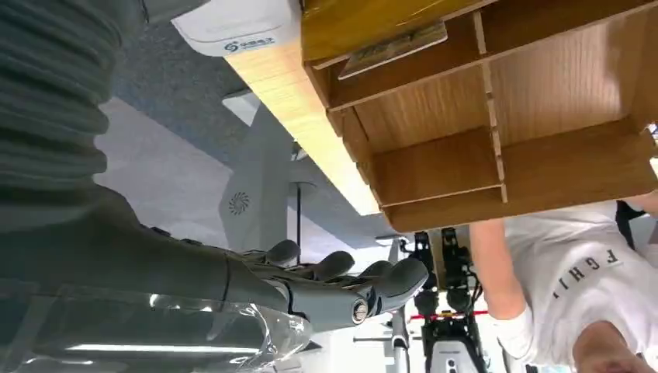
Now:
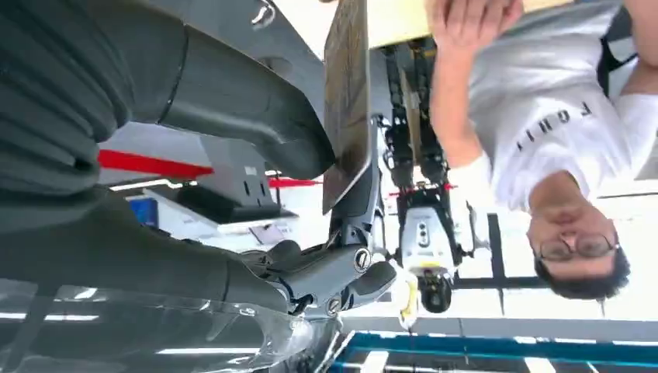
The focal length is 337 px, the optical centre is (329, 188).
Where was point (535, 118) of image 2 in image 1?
[565, 266]
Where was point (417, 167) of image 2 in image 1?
[442, 294]
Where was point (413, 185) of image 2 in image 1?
[438, 313]
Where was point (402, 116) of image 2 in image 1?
[425, 242]
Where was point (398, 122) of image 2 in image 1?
[421, 247]
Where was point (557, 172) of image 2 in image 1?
[598, 322]
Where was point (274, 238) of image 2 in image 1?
[289, 365]
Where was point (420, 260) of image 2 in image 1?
out of view
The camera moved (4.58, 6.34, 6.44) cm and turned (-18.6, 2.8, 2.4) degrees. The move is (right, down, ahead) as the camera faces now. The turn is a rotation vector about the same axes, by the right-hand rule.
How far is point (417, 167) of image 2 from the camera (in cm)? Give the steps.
Match in image 1: (442, 294)
Lens distortion: small
With the camera's turn undone = (442, 294) rotated by (18.6, -2.8, -2.4) degrees = (421, 176)
Parallax in y = 176 - 167 = 9 px, too small to triangulate
Estimated depth ≈ 207.3 cm
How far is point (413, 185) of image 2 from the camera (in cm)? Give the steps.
Match in image 1: (438, 313)
Lens distortion: small
With the camera's turn undone = (438, 313) rotated by (18.6, -2.8, -2.4) degrees = (417, 194)
Parallax in y = 194 - 185 = 9 px, too small to triangulate
Estimated depth ≈ 208.5 cm
